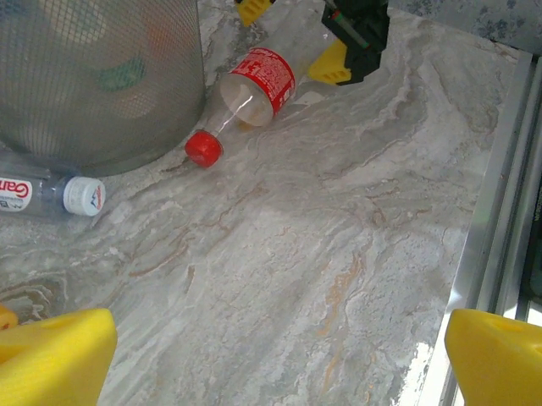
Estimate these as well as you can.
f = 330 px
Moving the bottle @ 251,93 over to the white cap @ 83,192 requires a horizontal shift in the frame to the left.
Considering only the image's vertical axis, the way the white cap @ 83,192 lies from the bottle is down.
